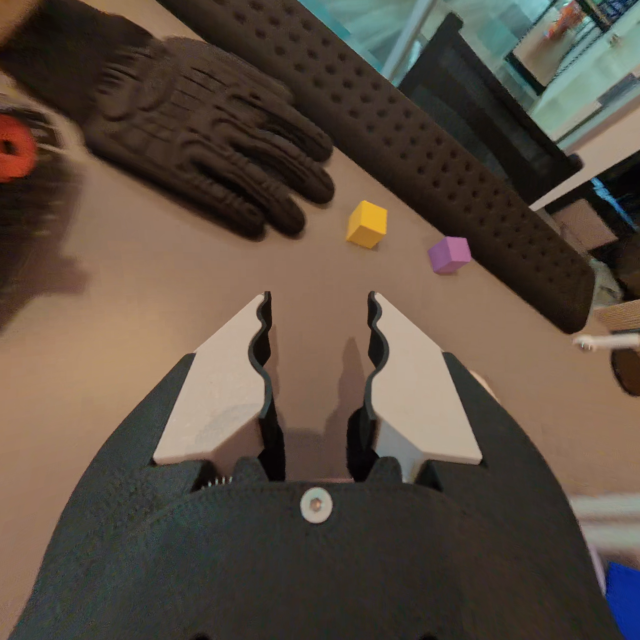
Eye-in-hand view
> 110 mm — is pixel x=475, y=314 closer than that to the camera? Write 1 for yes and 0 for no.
0
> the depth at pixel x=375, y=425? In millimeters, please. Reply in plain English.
About 72 mm.
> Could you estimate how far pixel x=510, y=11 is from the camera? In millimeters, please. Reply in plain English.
I'd estimate 3677 mm.
